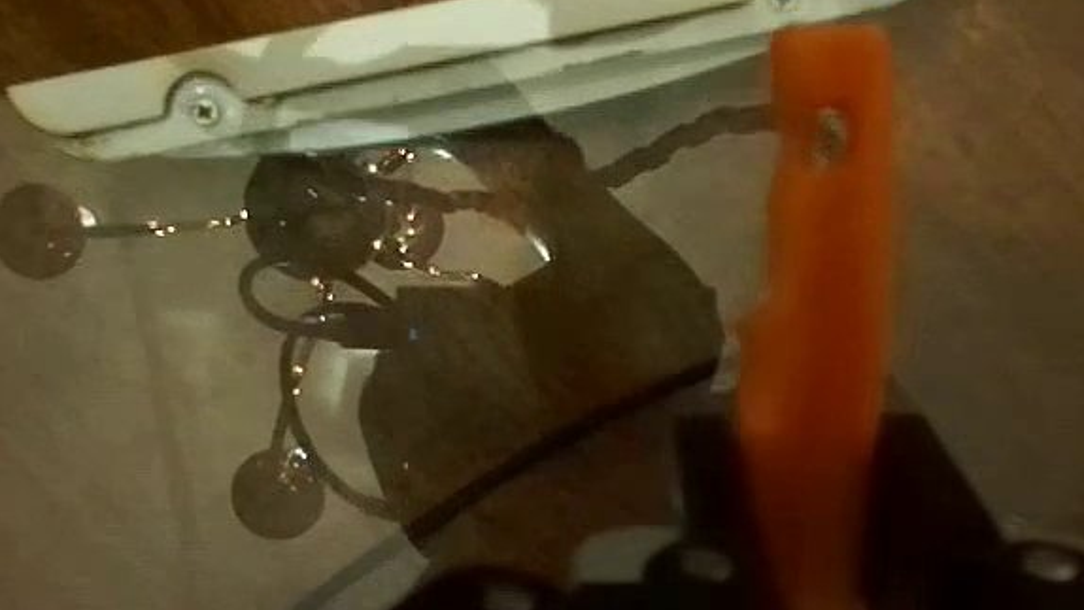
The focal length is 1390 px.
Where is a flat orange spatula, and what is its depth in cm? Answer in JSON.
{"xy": [826, 244], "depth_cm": 14.7}
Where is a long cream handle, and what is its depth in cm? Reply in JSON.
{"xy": [437, 38], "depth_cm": 27.9}
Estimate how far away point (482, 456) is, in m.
0.31
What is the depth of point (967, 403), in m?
0.32
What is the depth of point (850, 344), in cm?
15.0
